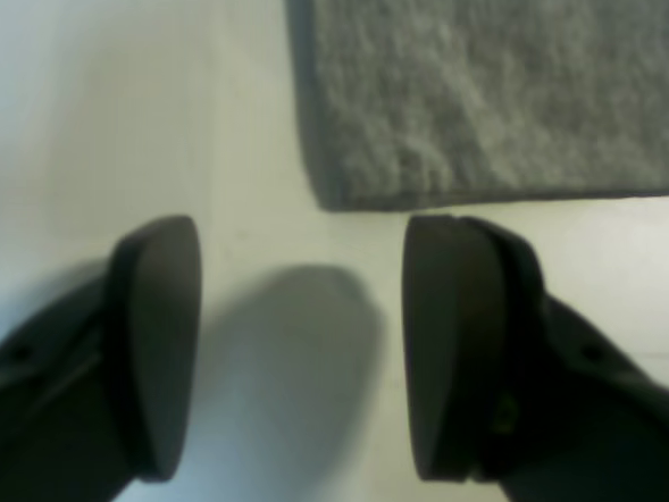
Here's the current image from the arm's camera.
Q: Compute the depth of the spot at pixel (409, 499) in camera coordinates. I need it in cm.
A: 11.6
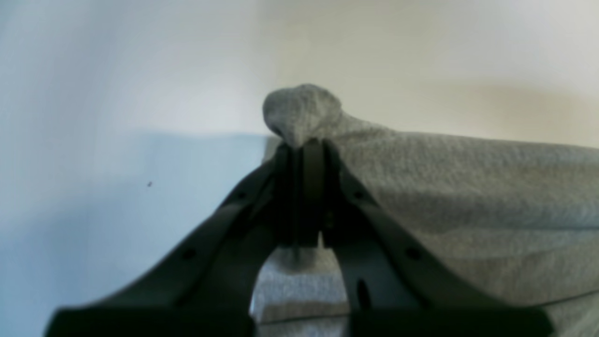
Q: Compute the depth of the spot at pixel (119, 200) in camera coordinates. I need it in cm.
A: 16.0
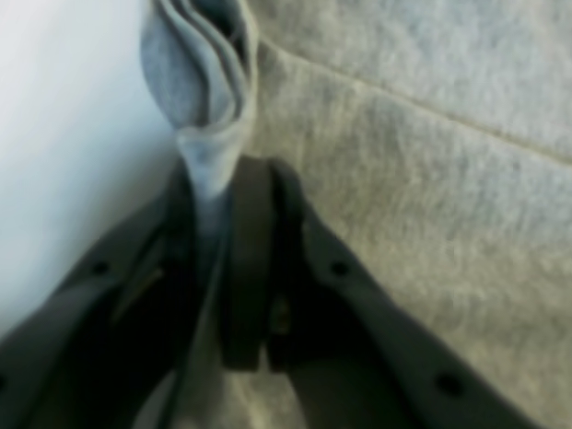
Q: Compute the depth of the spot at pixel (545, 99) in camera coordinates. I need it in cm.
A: 16.6
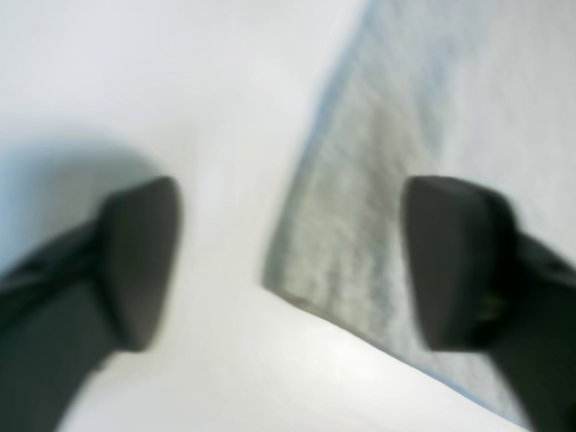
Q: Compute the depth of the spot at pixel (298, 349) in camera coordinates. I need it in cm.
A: 15.3
